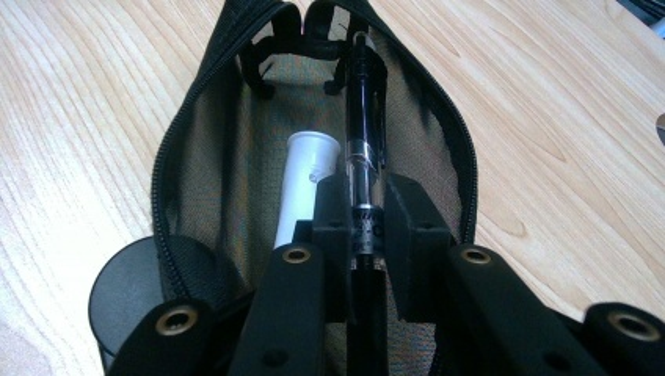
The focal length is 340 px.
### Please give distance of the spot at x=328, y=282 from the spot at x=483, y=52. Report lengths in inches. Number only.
9.1

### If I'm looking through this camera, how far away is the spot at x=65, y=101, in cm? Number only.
17.5

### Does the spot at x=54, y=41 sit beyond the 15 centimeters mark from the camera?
Yes.

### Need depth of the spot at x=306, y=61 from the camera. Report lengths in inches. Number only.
7.6

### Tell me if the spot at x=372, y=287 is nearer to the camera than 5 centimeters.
No.

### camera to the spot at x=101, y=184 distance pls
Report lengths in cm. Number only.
16.0

